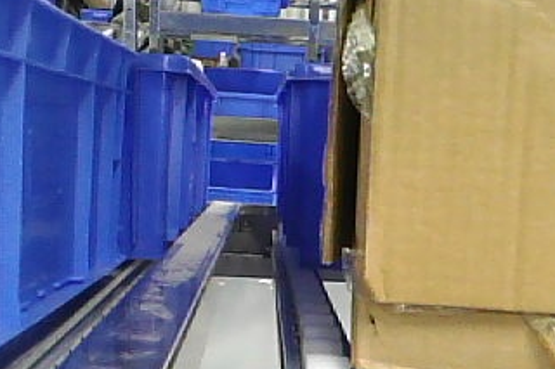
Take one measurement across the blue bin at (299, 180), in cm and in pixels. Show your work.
Real size ~ 16.1 cm
Edges: (296, 249), (306, 64)
Size in the image = sqrt((306 - 296)**2 + (249 - 64)**2) = 185 px
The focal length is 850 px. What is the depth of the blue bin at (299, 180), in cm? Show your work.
Distance = focal length * real size / size in the image = 850 * 16.1 / 185 = 74.0 cm
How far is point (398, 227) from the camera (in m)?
0.379
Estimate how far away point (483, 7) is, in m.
0.369
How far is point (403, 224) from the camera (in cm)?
37.8
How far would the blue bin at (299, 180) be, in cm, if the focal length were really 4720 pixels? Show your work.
Distance = focal length * real size / size in the image = 4720 * 16.1 / 185 = 410.8 cm
